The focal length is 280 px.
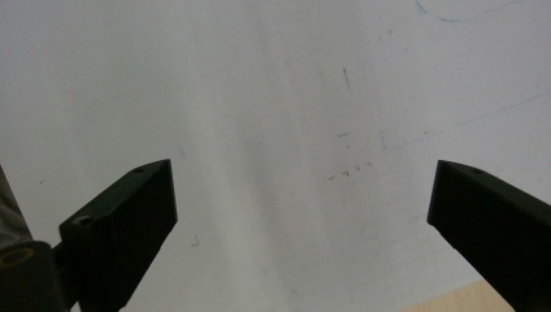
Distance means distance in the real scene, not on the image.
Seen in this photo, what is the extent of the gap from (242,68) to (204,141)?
0.056 metres

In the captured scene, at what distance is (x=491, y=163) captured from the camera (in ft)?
0.695

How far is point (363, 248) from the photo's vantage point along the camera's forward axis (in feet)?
0.685

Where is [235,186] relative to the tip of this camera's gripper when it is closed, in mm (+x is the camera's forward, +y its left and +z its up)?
(85, 36, -15)

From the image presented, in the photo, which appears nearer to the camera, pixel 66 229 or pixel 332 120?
pixel 66 229

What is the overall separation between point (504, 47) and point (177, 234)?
0.273 metres

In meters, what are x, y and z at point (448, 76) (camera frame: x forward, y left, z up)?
(0.204, -0.126, 0.058)

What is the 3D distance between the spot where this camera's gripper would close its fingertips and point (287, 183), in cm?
8.9

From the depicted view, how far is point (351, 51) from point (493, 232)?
0.154m

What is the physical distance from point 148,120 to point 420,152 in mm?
193

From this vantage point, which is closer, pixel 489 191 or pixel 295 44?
pixel 489 191

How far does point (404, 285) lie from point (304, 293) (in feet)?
0.253

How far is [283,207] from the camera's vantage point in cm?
20.1

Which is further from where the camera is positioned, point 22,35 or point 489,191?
point 22,35

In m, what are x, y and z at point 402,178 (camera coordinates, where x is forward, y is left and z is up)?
(0.207, -0.093, -0.017)

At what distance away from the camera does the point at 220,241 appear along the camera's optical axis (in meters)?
0.200

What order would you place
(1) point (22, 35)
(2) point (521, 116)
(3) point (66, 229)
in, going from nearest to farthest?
1. (3) point (66, 229)
2. (1) point (22, 35)
3. (2) point (521, 116)

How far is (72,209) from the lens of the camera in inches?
7.48

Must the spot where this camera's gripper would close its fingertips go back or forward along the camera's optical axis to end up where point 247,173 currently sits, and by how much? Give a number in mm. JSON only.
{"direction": "forward", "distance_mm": 85}

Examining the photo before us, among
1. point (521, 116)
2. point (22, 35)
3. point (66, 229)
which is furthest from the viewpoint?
point (521, 116)

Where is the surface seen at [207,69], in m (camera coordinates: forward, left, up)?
(0.190, 0.046, 0.058)

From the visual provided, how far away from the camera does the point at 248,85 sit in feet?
0.633

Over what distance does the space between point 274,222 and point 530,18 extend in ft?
0.783

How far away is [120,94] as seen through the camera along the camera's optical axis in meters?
0.187

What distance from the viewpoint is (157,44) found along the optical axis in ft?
0.611

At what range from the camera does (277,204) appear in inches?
7.91

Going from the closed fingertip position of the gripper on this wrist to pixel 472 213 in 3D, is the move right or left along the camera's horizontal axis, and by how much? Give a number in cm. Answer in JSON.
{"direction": "right", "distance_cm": 4.8}
